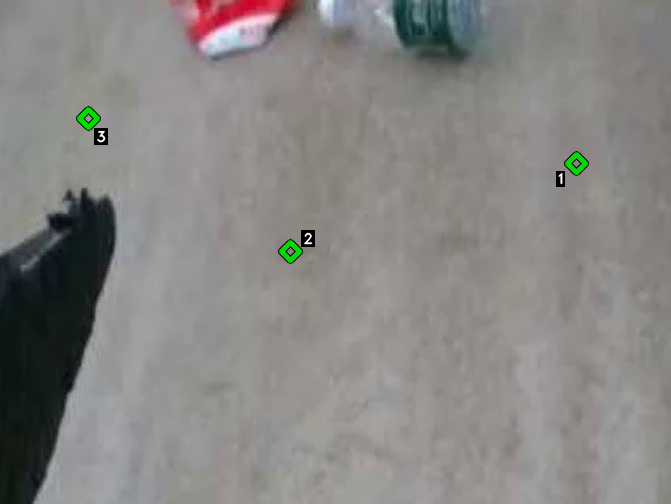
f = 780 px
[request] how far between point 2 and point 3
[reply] 12.3 in
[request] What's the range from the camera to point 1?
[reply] 22.1 in
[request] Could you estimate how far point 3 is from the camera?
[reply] 31.8 in
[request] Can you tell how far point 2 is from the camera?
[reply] 24.0 in
